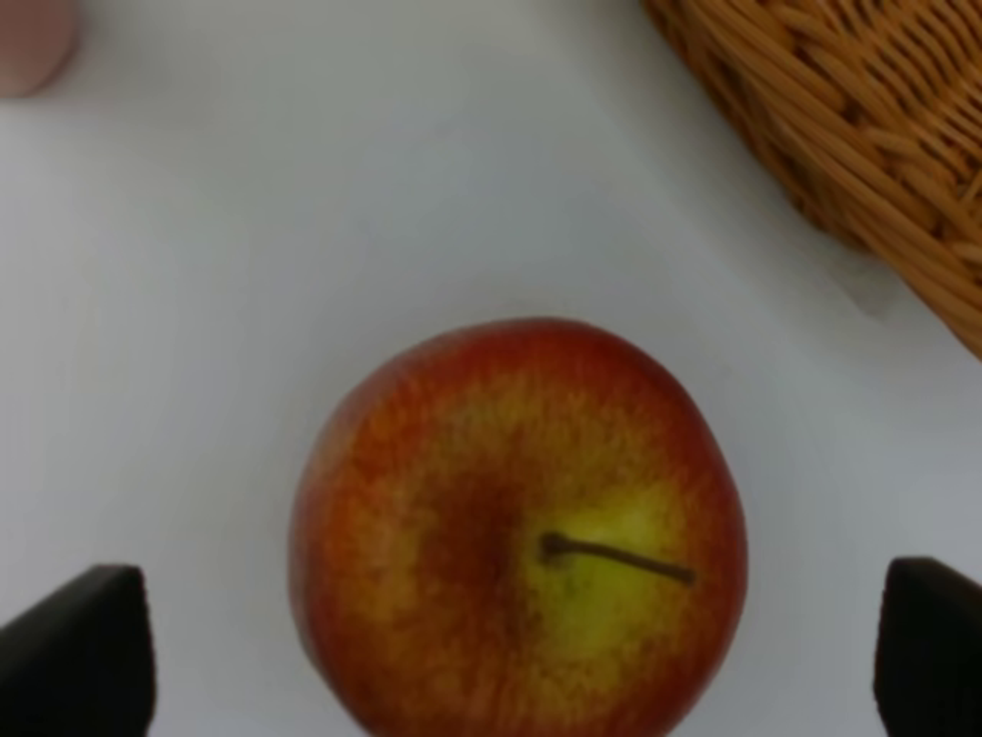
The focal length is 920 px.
What left-right shift would put the TCP in line with the red apple? Reply in plain English.
I need to move sideways to line up with the red apple, and the move is 0.1 centimetres left.

What's the along-axis gap between the gripper tips and the red apple? Reply in plain English.
Looking down the gripper's axis, the fingertips are behind the red apple by 2.2 centimetres.

